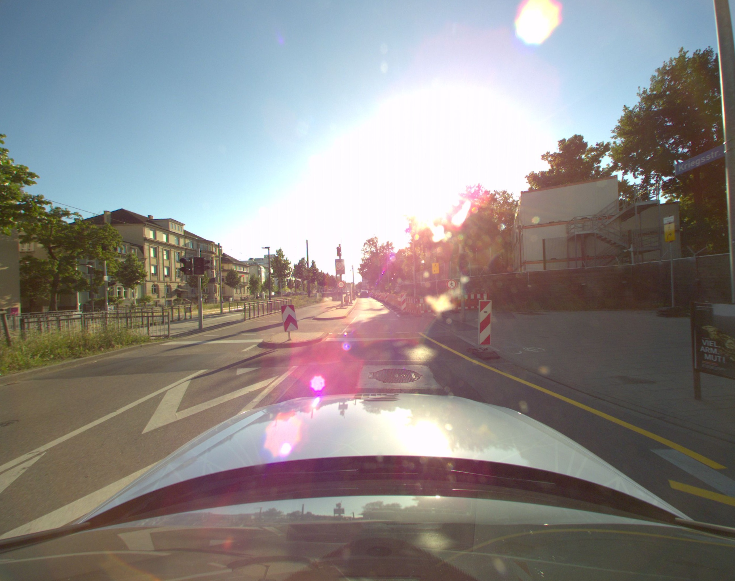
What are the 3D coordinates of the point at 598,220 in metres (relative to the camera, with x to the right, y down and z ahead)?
(16.41, -4.87, 19.98)

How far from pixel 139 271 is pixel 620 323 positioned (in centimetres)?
3520

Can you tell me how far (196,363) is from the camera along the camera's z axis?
6.01m

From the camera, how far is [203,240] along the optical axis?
231ft

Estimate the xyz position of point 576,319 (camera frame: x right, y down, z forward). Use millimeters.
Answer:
(7878, 1170, 10653)

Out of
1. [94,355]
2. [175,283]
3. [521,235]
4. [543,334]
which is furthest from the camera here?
[175,283]

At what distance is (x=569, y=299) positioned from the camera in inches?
574

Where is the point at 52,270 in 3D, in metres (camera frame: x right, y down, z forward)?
(-36.15, -2.06, 31.07)

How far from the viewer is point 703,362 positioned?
3.45 meters

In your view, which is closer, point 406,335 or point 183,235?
point 406,335

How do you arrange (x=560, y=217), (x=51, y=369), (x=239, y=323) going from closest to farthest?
(x=51, y=369), (x=239, y=323), (x=560, y=217)

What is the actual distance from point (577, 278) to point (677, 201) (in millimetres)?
30778

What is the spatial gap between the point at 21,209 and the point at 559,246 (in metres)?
27.1

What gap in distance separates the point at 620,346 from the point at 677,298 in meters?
8.25

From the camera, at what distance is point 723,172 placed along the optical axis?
3264 mm

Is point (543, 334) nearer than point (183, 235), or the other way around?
point (543, 334)

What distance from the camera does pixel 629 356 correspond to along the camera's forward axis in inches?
217

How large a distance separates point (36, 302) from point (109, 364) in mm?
54370

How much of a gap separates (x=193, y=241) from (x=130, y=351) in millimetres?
73264

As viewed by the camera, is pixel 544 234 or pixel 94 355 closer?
pixel 94 355

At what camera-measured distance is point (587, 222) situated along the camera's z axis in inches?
797

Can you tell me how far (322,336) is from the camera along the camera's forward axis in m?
8.81

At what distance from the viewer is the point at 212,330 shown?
11518mm
